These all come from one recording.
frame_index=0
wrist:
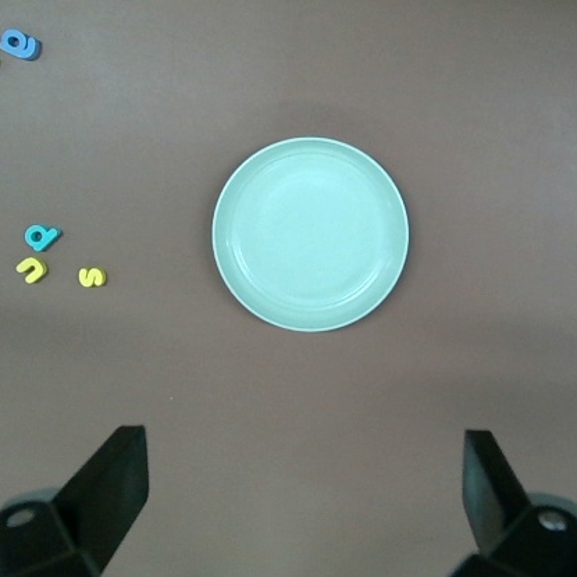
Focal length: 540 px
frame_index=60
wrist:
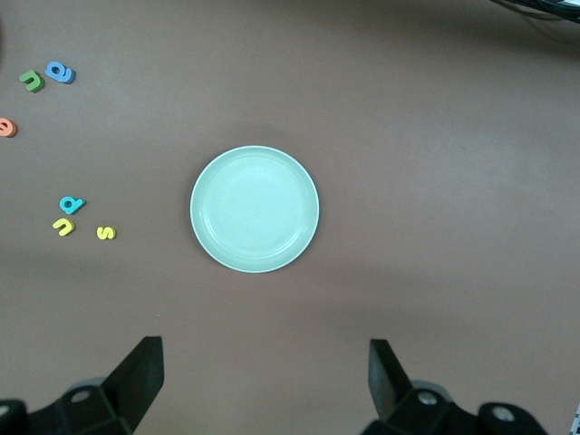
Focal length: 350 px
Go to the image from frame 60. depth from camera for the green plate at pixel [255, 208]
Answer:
Looks like 56.4 centimetres.
